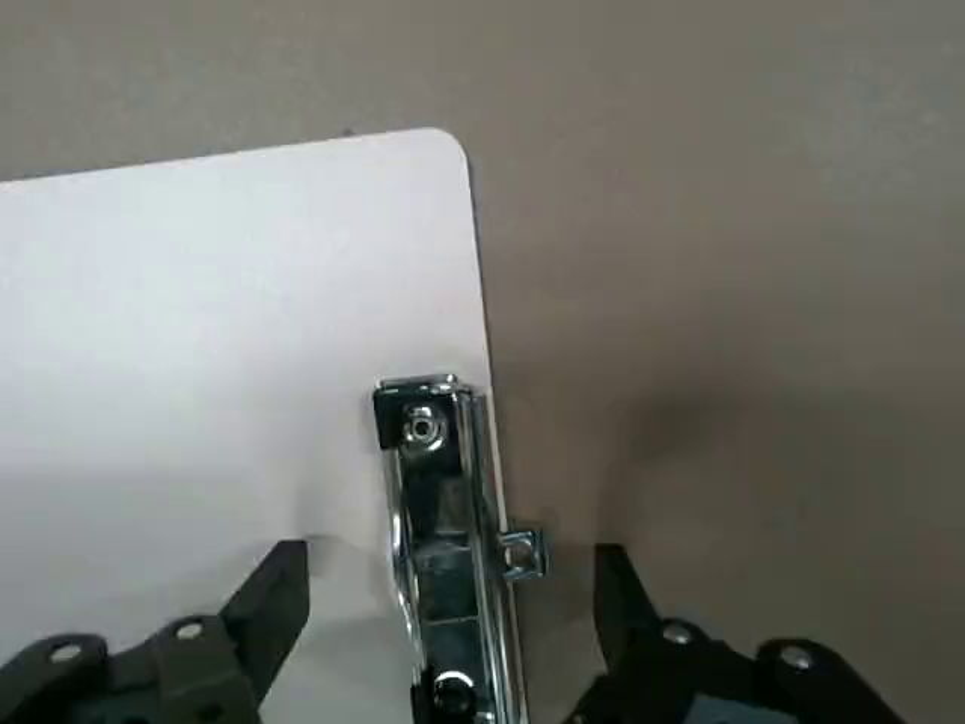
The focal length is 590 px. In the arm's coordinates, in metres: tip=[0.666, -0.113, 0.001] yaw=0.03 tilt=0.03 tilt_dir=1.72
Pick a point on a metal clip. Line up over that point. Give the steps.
Metal clip: pixel (457, 561)
Spot straight below the gripper: (454, 560)
Error right in the image ~ 0.001 m
Error up in the image ~ 0.004 m
Image right, in the arm's axes = (cos(yaw), sin(yaw)) = (cos(0.03), sin(0.03)) = (1.000, 0.030)
Image up, in the arm's axes = (-sin(yaw), cos(yaw)) = (-0.030, 1.000)
Move = error right * image right + error up * image up = 0.001 * (1.000, 0.030) + 0.004 * (-0.030, 1.000) = (0.001, 0.004) m
Goal = tip + move = (0.666, -0.113) + (0.001, 0.004) = (0.667, -0.109) m
Distance to move = sqrt(0.001**2 + 0.004**2) = 0.004 m
Lined up before moving (within 0.02 m)? 0.004 < 0.02, so yes
